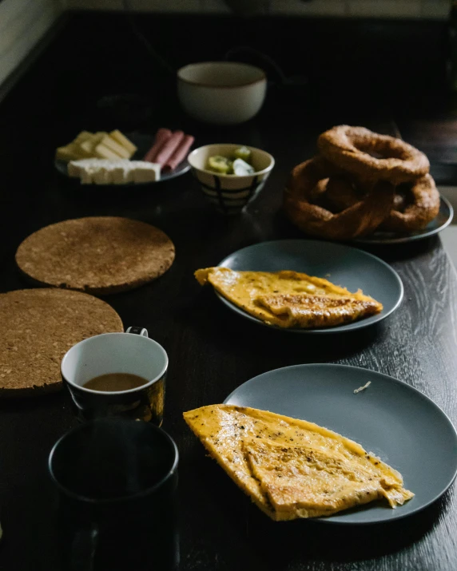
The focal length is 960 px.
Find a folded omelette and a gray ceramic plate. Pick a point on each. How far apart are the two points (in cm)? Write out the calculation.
Folded omelette: pixel (292, 463), depth ≈ 79.1 cm
Gray ceramic plate: pixel (323, 267), depth ≈ 106.7 cm
Difference across the image ≈ 17.5 cm
Depth difference = 106.7 − 79.1 = 27.6 cm
Distance = √(difference across the image² + depth difference²) = √(17.5² + 27.6²) = 32.7 cm
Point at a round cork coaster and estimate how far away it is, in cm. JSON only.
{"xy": [96, 255], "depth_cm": 106.8}
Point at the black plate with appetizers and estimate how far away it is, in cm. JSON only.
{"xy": [139, 155], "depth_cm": 133.3}
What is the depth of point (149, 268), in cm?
104.2
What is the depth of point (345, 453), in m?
0.810
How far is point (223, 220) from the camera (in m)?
1.177
